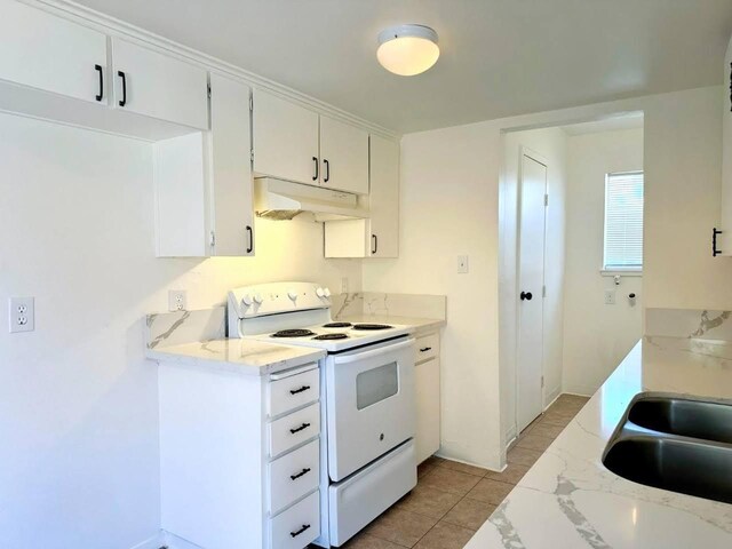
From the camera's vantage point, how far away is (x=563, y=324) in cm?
463

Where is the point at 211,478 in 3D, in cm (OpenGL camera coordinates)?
(-65, -86, -208)

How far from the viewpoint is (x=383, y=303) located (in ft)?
11.4

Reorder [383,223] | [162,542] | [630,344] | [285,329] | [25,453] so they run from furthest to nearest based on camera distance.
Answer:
[630,344]
[383,223]
[285,329]
[162,542]
[25,453]

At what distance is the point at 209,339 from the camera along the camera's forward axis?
2.45 metres

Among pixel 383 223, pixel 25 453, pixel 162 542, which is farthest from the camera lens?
pixel 383 223

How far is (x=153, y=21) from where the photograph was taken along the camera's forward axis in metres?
1.75

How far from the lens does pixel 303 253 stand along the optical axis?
3074 mm

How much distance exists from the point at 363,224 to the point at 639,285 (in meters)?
2.67

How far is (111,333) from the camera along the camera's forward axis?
2.11m

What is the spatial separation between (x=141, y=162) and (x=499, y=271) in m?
2.08

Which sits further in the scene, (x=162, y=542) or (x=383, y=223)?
(x=383, y=223)

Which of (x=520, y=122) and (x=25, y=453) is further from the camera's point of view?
(x=520, y=122)

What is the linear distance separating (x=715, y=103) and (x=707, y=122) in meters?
0.09

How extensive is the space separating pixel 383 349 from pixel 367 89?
129cm

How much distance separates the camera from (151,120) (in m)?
1.92

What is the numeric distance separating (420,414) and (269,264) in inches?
50.5

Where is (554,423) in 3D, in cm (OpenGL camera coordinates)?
(150, -119, -393)

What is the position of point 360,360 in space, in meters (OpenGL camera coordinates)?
(-0.02, -0.40, -2.32)

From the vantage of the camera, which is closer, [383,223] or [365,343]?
[365,343]

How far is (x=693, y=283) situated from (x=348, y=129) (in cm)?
200

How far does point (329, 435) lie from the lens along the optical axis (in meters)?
2.20

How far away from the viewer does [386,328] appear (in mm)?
2682
